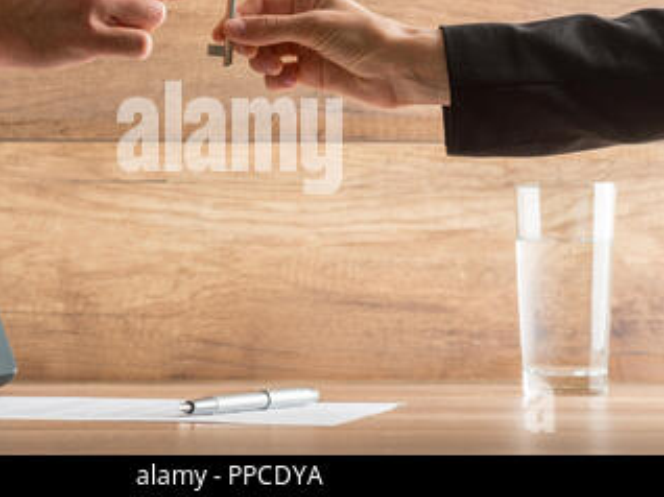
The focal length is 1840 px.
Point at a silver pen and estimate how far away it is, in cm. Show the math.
Location: (251, 401)
Edge pixels: (182, 408), (318, 395)
Apparent size = sqrt((318 - 182)^2 + (408 - 395)^2) = 137 px
Actual size: about 9.2 cm
Distance from the camera = focal length * actual size / apparent size = 1840 * 9.2 / 137 = 123.6 cm
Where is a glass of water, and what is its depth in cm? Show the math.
Location: (564, 287)
Edge pixels: (564, 393), (566, 186)
Apparent size = sqrt((566 - 564)^2 + (393 - 186)^2) = 207 px
Actual size: about 15.8 cm
Distance from the camera = focal length * actual size / apparent size = 1840 * 15.8 / 207 = 140.4 cm
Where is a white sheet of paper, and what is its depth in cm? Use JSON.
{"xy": [143, 410], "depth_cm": 124.1}
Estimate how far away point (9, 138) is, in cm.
159.2
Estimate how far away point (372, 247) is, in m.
1.585
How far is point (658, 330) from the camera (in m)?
1.568
